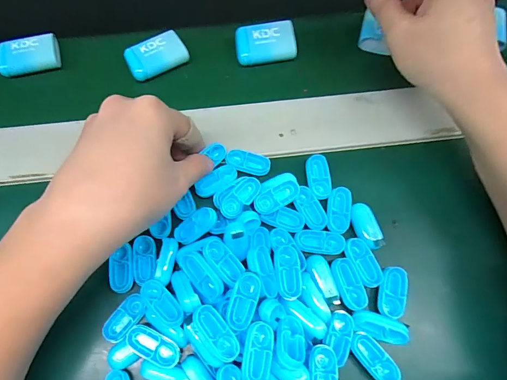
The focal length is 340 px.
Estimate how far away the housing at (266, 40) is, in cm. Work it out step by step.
Edges: (235, 48), (296, 39)
Actual size ≈ 5.5 cm
Apparent size = √((296 - 235)² + (48 - 39)²) = 62 px
Distance from the camera = focal length · actual size / apparent size = 340 · 5.5 / 62 = 30.2 cm
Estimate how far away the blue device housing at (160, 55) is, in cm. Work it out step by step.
Edges: (128, 68), (183, 43)
Actual size ≈ 5.3 cm
Apparent size = √((183 - 128)² + (68 - 43)²) = 60 px
Distance from the camera = focal length · actual size / apparent size = 340 · 5.3 / 60 = 30.0 cm
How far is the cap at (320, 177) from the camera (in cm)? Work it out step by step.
Edges: (314, 154), (322, 199)
Actual size ≈ 3.4 cm
Apparent size = √((322 - 314)² + (199 - 154)²) = 46 px
Distance from the camera = focal length · actual size / apparent size = 340 · 3.4 / 46 = 25.1 cm
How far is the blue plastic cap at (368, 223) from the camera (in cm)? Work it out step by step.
Edges: (355, 203), (376, 249)
Actual size ≈ 3.6 cm
Apparent size = √((376 - 355)² + (249 - 203)²) = 51 px
Distance from the camera = focal length · actual size / apparent size = 340 · 3.6 / 51 = 24.0 cm
